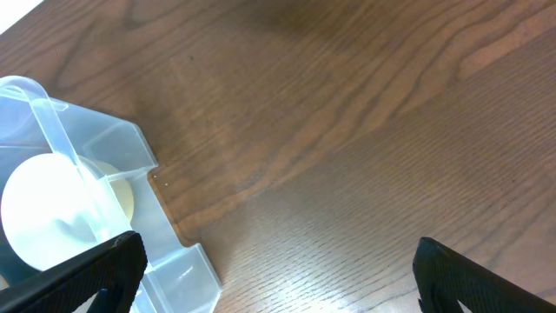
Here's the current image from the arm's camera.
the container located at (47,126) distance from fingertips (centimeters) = 21.2
